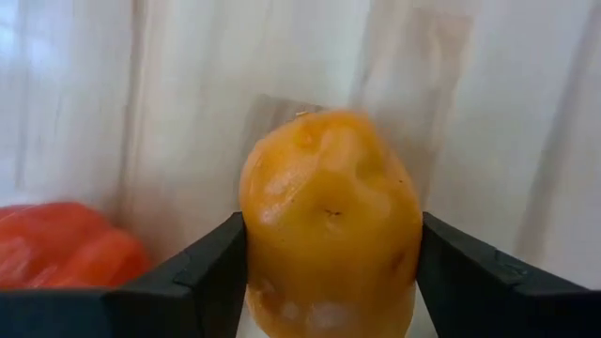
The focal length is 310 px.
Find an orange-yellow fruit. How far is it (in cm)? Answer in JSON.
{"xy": [328, 221], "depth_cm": 8.3}
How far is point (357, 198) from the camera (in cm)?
8.3
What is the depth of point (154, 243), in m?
0.150
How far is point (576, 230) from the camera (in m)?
0.134
